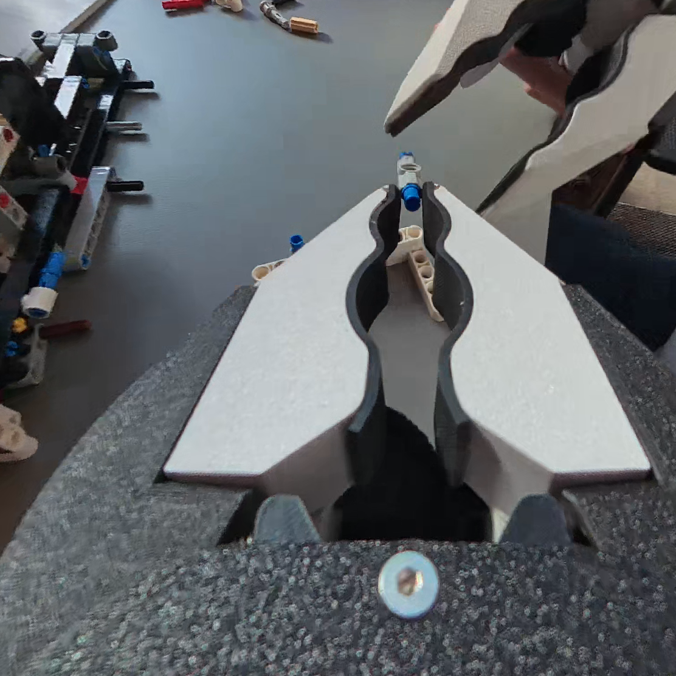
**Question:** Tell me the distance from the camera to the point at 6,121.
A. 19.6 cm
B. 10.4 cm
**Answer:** A. 19.6 cm

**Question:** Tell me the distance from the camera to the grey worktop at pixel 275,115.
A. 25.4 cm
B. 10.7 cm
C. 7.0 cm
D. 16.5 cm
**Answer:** A. 25.4 cm

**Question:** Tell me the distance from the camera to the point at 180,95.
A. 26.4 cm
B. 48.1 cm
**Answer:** A. 26.4 cm

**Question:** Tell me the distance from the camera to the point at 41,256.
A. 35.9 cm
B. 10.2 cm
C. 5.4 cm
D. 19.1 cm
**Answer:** D. 19.1 cm

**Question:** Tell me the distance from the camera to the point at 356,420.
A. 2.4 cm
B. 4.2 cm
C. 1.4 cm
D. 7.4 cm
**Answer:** D. 7.4 cm

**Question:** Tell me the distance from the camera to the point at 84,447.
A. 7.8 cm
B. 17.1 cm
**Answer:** A. 7.8 cm

